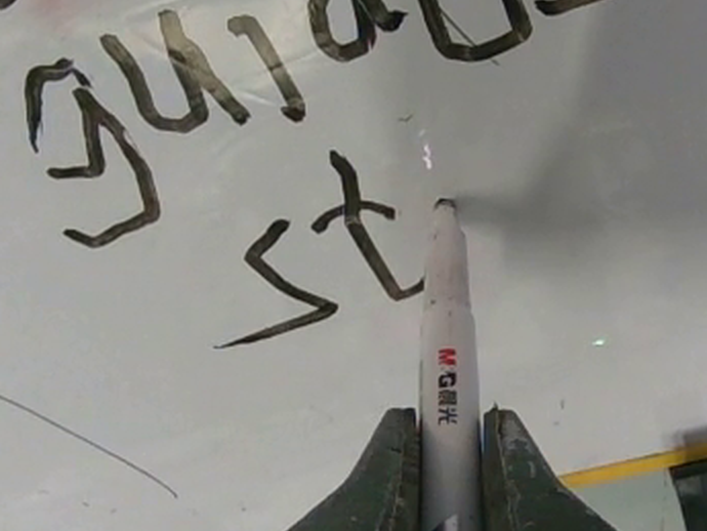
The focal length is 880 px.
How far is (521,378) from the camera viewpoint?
8.00 inches

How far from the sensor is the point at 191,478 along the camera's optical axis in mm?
231

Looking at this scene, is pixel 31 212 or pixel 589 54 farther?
pixel 31 212

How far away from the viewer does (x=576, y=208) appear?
0.566 feet

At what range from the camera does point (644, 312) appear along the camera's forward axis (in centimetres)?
18.9

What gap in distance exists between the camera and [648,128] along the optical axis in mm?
161

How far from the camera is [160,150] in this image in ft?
0.562

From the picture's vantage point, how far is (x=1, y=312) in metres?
0.198

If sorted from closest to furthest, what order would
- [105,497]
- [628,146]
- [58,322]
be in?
[628,146], [58,322], [105,497]

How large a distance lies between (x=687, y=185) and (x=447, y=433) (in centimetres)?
7.9

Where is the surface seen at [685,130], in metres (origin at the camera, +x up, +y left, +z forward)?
(0.025, -0.062, 0.161)

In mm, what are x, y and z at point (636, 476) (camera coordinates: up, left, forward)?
(-59, -79, 236)

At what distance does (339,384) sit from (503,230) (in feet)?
0.186

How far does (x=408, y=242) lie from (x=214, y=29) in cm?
5.5

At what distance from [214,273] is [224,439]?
0.053 metres

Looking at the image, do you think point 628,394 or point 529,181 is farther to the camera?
point 628,394

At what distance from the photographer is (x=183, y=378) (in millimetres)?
208

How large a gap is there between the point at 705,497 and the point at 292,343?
0.110 m

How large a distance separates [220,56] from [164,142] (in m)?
0.021

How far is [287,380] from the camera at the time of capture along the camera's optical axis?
0.208m

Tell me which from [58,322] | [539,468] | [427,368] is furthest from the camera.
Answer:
[58,322]

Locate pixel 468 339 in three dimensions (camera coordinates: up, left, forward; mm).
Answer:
(-12, -19, 144)

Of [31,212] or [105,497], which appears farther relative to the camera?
[105,497]
